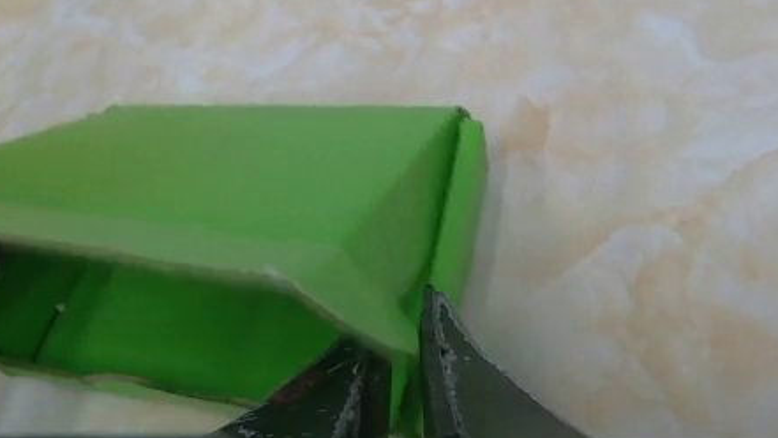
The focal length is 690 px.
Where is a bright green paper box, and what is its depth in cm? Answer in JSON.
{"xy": [194, 249], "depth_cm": 11.2}
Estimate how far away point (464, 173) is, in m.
0.177
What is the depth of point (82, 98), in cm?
26.6
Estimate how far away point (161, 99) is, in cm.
25.4
